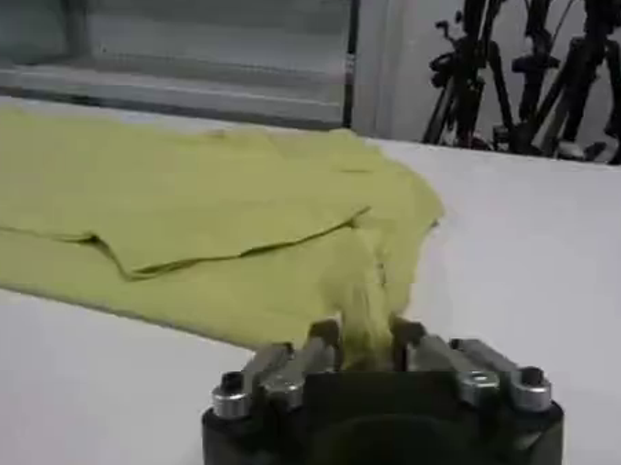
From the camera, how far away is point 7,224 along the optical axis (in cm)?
32.9

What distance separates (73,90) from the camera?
1152mm

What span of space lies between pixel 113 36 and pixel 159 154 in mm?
1205

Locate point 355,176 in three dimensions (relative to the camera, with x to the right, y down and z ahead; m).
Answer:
(0.044, -0.053, 0.435)

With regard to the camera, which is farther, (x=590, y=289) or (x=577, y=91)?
(x=577, y=91)

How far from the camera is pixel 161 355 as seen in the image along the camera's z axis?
222 mm

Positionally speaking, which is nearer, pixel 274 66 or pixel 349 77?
pixel 349 77

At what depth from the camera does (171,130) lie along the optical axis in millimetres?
548

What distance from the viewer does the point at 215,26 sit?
4.473 feet

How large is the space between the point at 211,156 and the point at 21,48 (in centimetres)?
113.7

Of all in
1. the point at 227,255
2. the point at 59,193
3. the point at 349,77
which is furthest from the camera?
the point at 349,77

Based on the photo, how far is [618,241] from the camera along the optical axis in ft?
1.120

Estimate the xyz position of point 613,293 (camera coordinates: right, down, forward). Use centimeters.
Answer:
(19.6, 4.0, 27.5)

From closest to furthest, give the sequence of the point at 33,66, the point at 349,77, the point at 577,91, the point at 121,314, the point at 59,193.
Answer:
the point at 121,314 < the point at 59,193 < the point at 349,77 < the point at 577,91 < the point at 33,66

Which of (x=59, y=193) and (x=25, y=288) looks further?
(x=59, y=193)

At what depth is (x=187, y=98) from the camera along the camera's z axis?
1076 mm

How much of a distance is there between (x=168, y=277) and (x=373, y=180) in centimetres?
21.6

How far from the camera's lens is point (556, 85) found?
1.004 m

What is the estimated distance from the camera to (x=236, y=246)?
308mm

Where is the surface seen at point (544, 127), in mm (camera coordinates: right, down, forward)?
(565, -255, 1048)

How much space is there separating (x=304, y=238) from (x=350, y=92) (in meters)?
0.623

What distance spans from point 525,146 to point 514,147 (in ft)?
0.082

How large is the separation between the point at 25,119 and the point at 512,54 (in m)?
1.273
